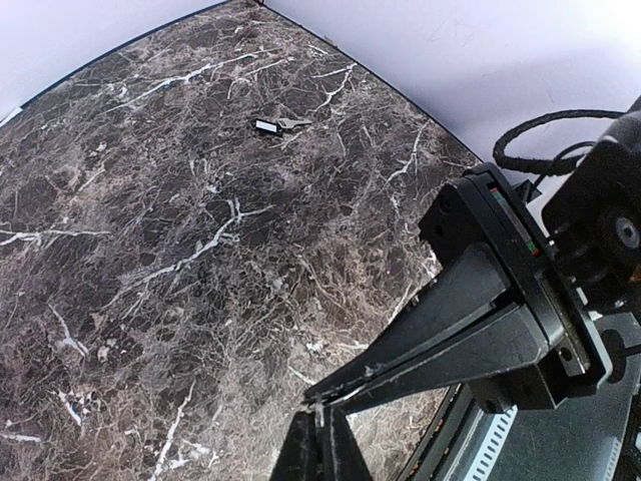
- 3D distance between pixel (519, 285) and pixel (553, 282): 0.8 in
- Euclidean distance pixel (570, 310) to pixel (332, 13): 28.5 in
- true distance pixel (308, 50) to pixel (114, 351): 22.2 in
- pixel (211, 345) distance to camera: 12.8 in
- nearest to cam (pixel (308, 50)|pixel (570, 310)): Pixel (570, 310)
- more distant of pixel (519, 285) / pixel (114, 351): Pixel (114, 351)
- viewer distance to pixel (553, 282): 4.1 in
